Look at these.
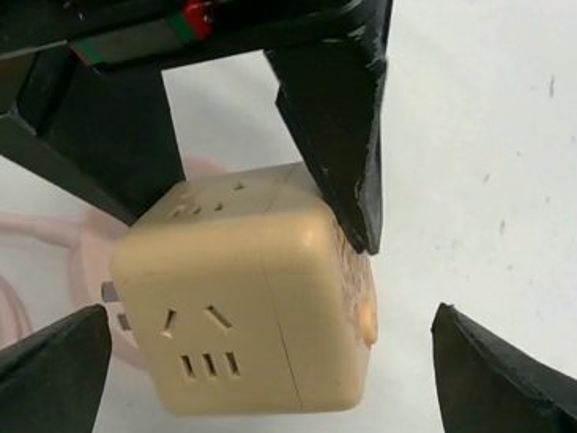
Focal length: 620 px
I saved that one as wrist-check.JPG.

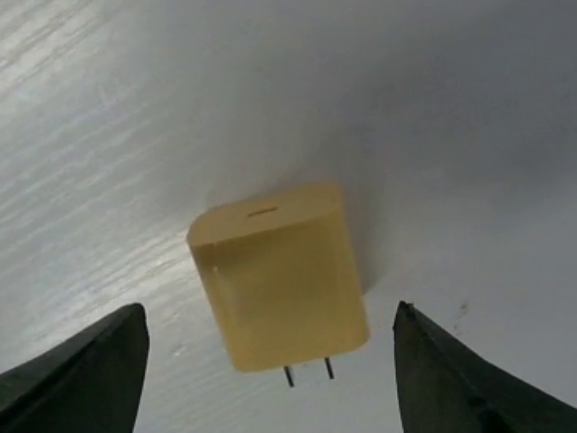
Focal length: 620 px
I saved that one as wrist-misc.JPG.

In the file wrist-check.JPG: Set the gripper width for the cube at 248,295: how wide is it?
Around 71 millimeters across.
